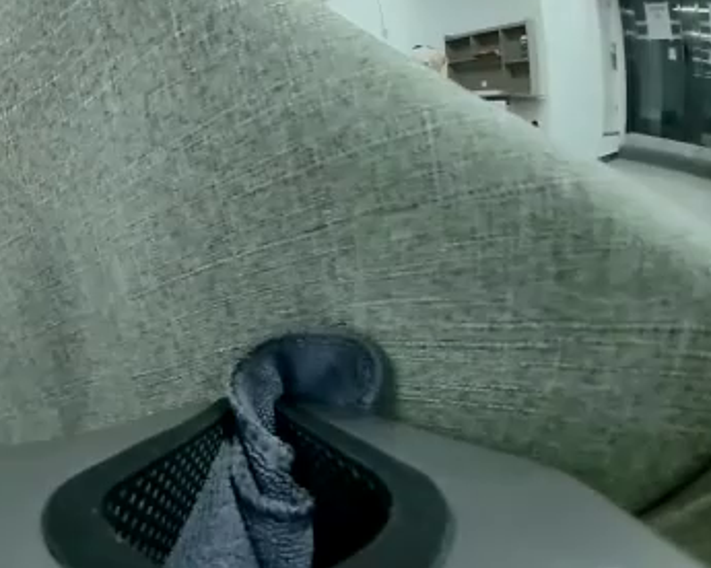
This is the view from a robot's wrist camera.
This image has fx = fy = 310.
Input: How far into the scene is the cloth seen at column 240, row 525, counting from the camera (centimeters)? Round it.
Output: It's 8 centimeters away.
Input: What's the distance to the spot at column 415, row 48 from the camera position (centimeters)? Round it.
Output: I'd estimate 281 centimeters.
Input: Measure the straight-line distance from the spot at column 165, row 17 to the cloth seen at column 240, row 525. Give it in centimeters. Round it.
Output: About 16 centimeters.
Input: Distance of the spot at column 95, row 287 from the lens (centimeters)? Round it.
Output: About 8 centimeters from the camera.
